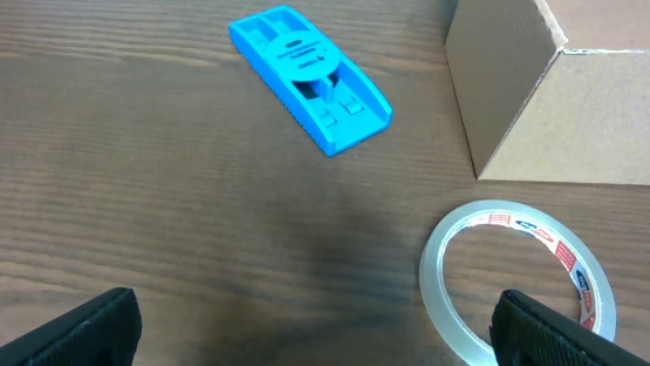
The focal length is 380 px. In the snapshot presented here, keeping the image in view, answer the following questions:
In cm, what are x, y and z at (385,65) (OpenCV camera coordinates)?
(4.8, -9.3, 30.0)

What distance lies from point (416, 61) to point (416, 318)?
0.653 ft

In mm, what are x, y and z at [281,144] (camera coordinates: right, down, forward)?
(-29, -25, 252)

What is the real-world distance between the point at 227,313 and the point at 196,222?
0.188 feet

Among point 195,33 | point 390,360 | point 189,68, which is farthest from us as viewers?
point 195,33

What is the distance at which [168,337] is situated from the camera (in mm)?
184

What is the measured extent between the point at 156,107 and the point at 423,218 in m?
0.20

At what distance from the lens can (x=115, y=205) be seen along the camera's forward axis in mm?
222

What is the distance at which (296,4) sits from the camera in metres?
0.34

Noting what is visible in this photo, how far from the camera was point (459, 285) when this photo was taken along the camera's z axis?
0.20 m

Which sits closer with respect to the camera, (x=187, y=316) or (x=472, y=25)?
(x=187, y=316)

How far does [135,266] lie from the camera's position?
0.664 feet

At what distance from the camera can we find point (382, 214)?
0.23m

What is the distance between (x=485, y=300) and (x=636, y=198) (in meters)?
0.13

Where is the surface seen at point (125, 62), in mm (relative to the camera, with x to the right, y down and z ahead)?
(-158, -95, 293)

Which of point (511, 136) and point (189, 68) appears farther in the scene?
point (189, 68)

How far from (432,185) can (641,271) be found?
11.9 centimetres

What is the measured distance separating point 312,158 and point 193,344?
126 mm

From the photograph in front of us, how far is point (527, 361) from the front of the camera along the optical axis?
83 millimetres

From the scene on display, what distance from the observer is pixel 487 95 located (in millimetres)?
225

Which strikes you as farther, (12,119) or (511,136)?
(12,119)

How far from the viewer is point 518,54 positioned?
190 millimetres

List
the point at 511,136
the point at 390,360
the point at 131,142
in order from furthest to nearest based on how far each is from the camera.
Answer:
the point at 131,142, the point at 511,136, the point at 390,360
